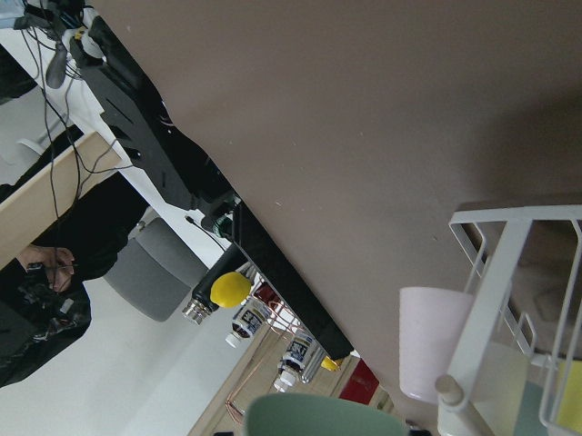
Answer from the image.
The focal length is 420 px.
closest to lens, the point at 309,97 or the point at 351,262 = the point at 309,97
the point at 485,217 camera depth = 36.9 cm
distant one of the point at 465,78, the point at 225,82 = the point at 225,82
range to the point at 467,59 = 28.6 cm
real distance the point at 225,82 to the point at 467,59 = 25.4 cm
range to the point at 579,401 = 29.9 cm
